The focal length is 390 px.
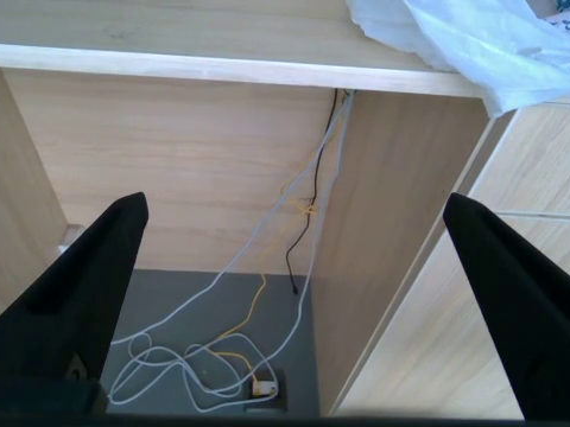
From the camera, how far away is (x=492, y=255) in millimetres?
108

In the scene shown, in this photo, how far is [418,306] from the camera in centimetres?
59.0

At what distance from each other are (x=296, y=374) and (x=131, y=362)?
0.48 meters

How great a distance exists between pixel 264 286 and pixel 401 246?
75.9cm

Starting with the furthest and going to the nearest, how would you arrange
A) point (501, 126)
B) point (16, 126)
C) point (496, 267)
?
point (16, 126) → point (501, 126) → point (496, 267)

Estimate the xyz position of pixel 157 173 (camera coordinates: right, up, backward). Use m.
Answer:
(-0.339, 0.104, -1.041)

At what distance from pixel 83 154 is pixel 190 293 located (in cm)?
53.5

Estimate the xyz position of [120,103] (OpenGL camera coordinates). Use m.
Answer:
(-0.378, 0.252, -0.898)

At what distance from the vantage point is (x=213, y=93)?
2.903 ft

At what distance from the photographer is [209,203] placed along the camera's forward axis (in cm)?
111.4

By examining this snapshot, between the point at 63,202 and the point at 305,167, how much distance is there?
0.70m

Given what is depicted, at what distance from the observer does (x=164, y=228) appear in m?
1.19

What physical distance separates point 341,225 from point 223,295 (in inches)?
20.47

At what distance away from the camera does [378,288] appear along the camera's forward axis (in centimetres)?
68.6

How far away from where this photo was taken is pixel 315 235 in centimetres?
118.0

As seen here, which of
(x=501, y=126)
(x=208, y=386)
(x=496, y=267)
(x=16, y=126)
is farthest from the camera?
(x=208, y=386)

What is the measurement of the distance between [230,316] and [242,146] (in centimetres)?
54.8

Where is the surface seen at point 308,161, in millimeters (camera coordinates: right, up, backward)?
(59, 130, -1014)

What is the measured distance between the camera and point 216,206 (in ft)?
3.69

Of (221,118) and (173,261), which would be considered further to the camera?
(173,261)

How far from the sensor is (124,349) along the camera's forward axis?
1.14 m

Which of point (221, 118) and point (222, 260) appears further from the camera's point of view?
point (222, 260)

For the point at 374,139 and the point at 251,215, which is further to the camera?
the point at 251,215
